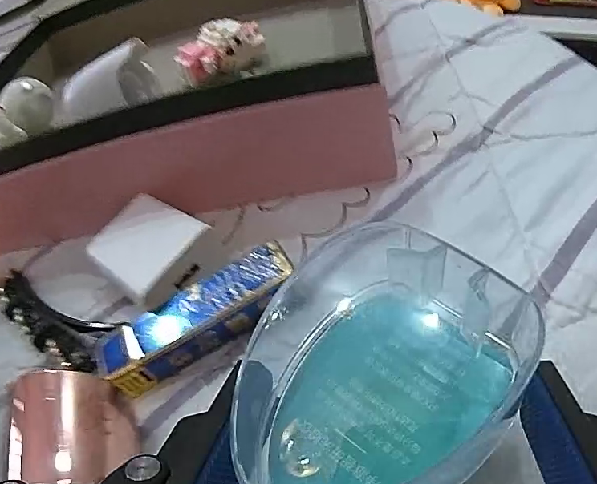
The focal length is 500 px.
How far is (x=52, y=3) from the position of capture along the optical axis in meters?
0.99

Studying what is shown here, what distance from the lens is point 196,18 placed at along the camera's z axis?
37.5cm

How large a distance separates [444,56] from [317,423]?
22.9 cm

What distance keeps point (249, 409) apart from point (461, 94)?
19.6 centimetres

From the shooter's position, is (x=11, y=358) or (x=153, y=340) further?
(x=11, y=358)

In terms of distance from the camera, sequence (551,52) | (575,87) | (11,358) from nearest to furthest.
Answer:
(11,358) → (575,87) → (551,52)

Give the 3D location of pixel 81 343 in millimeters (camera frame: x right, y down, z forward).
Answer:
(-86, 38, 178)

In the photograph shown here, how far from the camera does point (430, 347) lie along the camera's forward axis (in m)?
0.12

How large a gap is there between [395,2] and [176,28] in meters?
0.18

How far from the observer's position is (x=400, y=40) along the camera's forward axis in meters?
0.29

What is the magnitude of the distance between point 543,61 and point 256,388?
241 mm

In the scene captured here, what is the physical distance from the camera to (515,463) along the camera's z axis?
0.12m

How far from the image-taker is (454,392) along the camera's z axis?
0.11 meters

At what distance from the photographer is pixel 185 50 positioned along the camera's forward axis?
28.9cm

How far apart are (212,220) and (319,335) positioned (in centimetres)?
10.6

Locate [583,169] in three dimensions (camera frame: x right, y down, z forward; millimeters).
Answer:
(120, -32, 183)

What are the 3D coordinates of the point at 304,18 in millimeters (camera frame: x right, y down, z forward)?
(-1, -165, 342)

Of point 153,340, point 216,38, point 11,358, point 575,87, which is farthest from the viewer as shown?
point 216,38

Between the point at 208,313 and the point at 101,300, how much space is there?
0.216 feet

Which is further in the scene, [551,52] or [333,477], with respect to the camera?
[551,52]

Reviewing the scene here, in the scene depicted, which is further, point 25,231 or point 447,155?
point 25,231

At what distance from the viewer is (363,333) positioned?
0.408 feet

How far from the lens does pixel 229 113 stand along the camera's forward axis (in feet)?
0.61
